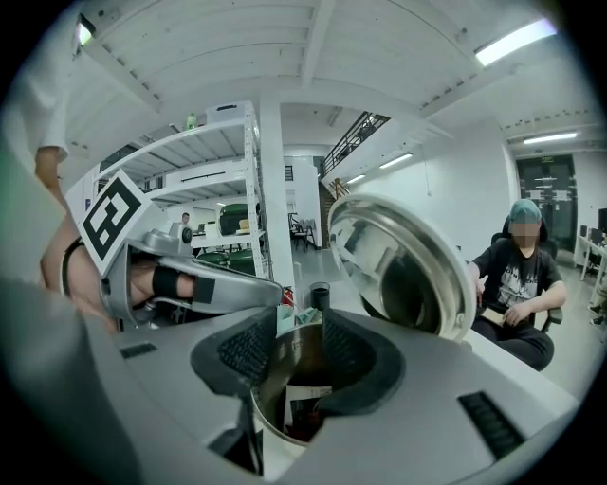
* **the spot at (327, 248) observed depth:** 365.3 centimeters
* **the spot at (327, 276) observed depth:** 225.2 centimeters
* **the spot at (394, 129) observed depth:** 224.0 centimeters
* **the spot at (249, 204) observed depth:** 89.9 centimeters
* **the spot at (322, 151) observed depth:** 707.9 centimeters
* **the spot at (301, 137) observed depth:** 627.8 centimeters
